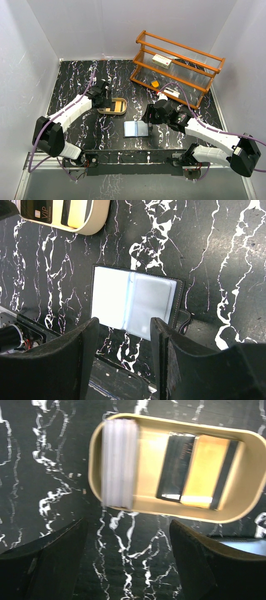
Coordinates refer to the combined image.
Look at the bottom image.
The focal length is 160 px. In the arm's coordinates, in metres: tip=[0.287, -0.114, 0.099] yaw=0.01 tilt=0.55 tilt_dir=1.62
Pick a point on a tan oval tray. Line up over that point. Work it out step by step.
Tan oval tray: pixel (166, 513)
Spot straight below the gripper: (129, 510)
Gap right in the picture ≈ 0.043 m
Gap up in the picture ≈ -0.009 m
Picture right, in the arm's axes = (cos(yaw), sin(yaw)) = (cos(0.01), sin(0.01)) = (1.000, 0.010)
Picture up, in the arm's axes = (-sin(yaw), cos(yaw)) = (-0.010, 1.000)
Move = gap right × picture right + gap up × picture up = 0.043 × (1.000, 0.010) + (-0.009) × (-0.010, 1.000) = (0.043, -0.009) m
New position = tip + move = (0.287, -0.114) + (0.043, -0.009) = (0.330, -0.123) m
Length of the move = √(0.043² + (-0.009)²) = 0.044 m
Lined up before moving (within 0.02 m)? 0.044 ≥ 0.02, so no
